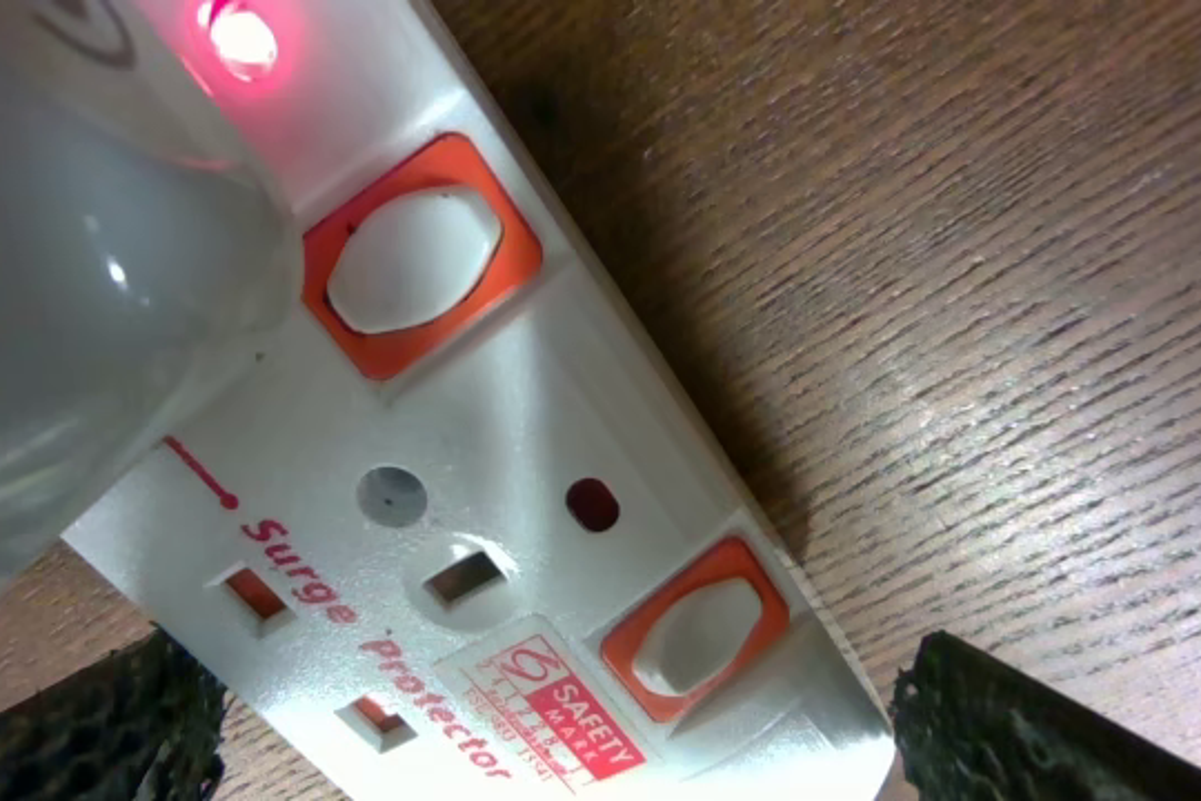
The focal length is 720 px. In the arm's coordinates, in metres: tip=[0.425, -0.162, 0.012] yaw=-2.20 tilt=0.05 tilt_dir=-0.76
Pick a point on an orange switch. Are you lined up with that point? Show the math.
Orange switch: pixel (712, 619)
Going straight down, the gripper lands at: (568, 663)
Offset right in the image ≈ 0.018 m
Offset up in the image ≈ 0.012 m
Image right, in the arm's axes = (cos(yaw), sin(yaw)) = (cos(-2.20), sin(-2.20)) = (-0.589, -0.808)
Image up, in the arm's axes = (-sin(yaw), cos(yaw)) = (0.808, -0.589)
Move = offset right × image right + offset up × image up = 0.018 × (-0.589, -0.808) + 0.012 × (0.808, -0.589) = (-0.001, -0.022) m
New position = tip + move = (0.425, -0.162) + (-0.001, -0.022) = (0.424, -0.184) m
Distance to move = √((-0.001)² + (-0.022)²) = 0.022 m
Lined up (within 0.02 m)? 0.022 ≥ 0.02, so no
